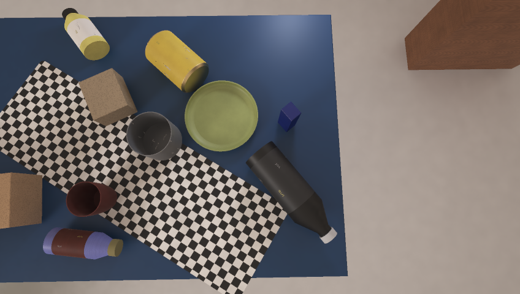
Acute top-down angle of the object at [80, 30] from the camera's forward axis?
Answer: ~40 degrees
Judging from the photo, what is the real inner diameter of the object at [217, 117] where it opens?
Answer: ~14.5 centimetres
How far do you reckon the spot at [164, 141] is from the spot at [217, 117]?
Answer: ~12.1 centimetres
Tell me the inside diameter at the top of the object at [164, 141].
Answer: ~7.9 centimetres
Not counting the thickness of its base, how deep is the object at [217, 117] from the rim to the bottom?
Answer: ~1.3 centimetres
